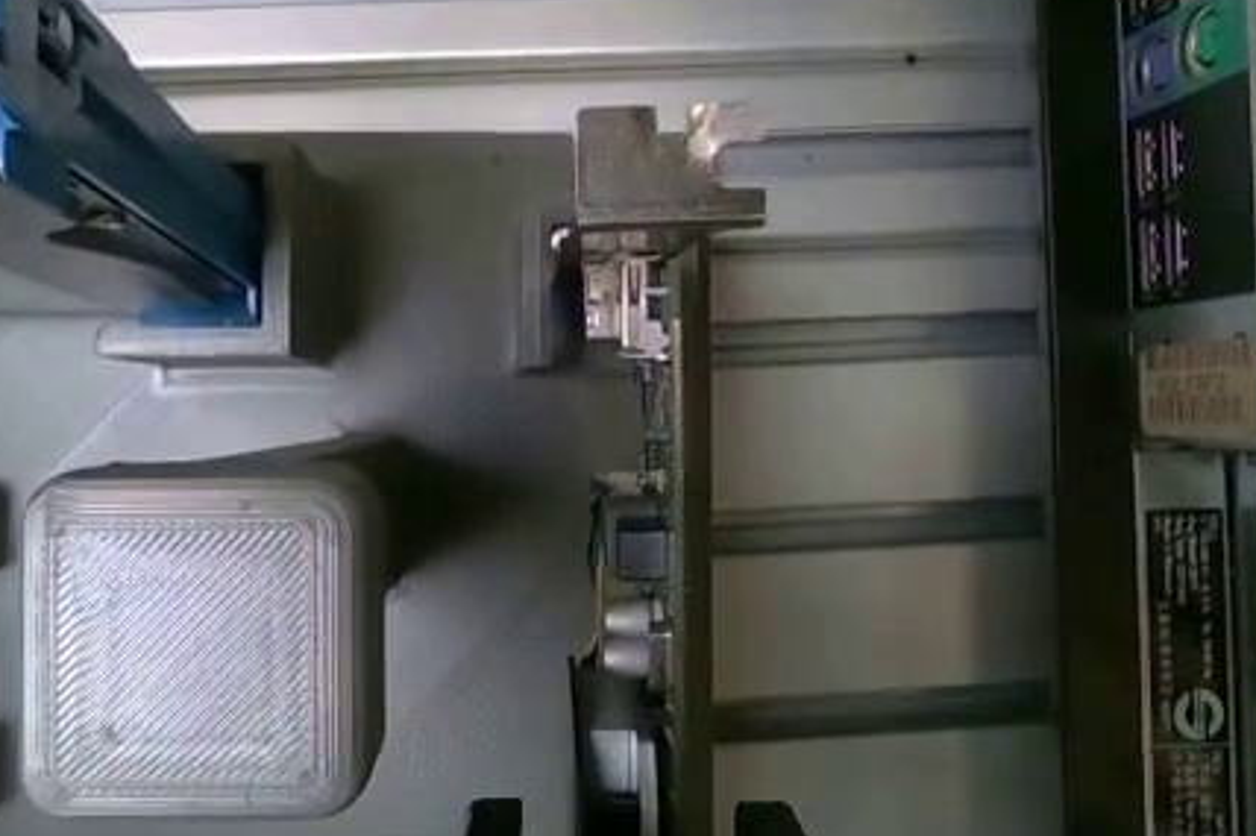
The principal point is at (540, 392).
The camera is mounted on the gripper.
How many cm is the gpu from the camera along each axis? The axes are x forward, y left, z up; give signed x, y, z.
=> 16.1, -1.9, -2.2
